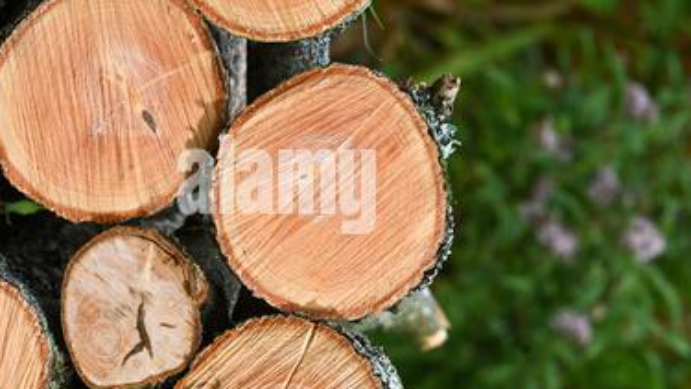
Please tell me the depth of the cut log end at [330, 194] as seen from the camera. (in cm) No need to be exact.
It's 92 cm away.
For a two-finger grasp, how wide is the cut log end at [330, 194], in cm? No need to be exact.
Looks like 15 cm.
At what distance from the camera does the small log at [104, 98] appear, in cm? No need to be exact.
93 cm or so.
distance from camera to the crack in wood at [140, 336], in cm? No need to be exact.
Estimated at 93 cm.
